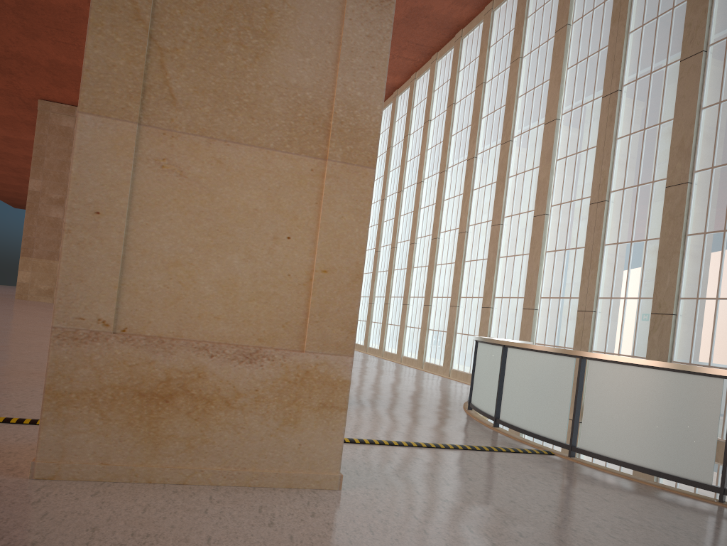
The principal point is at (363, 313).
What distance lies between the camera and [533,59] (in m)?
25.4

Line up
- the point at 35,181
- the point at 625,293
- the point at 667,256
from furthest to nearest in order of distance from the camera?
the point at 35,181
the point at 625,293
the point at 667,256

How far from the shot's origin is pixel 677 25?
58.4ft

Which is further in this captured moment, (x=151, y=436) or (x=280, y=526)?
(x=151, y=436)

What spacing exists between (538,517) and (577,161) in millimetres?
17636

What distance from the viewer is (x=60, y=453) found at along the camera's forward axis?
19.9 ft

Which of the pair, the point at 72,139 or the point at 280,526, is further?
the point at 72,139

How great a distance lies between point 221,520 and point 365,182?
3734 mm

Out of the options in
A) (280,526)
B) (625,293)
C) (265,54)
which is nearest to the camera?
(280,526)

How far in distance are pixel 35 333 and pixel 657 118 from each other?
21460 mm

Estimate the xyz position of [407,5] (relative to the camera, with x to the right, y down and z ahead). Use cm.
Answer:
(214, -1511, 3077)

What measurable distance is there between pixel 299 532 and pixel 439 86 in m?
33.3

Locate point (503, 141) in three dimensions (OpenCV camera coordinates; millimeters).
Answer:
(5942, -7334, 26759)

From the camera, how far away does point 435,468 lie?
8.45 metres

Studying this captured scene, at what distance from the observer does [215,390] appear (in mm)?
6453

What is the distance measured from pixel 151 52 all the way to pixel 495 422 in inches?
365

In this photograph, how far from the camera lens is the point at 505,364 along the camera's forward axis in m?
12.6

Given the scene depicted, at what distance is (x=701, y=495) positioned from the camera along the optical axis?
28.1 feet

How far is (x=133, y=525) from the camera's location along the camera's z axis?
5.09m

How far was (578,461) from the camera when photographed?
33.0 ft

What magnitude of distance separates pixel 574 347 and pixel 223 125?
1654 cm

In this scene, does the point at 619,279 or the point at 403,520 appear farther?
the point at 619,279

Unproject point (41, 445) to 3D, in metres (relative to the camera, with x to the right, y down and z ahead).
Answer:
(-3.08, 1.25, 6.00)
